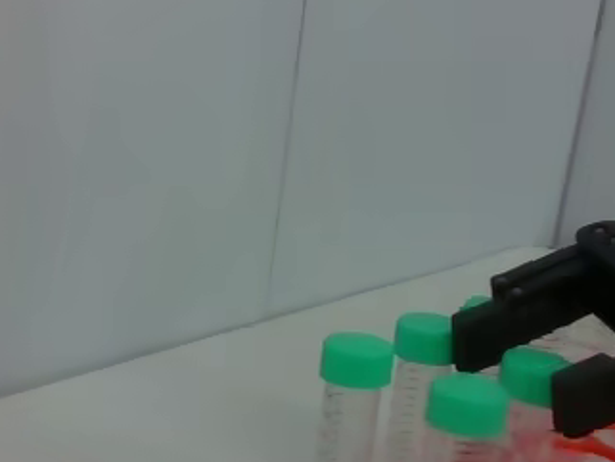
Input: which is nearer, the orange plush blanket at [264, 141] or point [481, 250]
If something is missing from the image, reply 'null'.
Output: null
Input: Give a pixel on a tube, and its distance along the optical axis in cm. If something is missing from the image, reply 'null'.
Output: [533, 376], 34cm
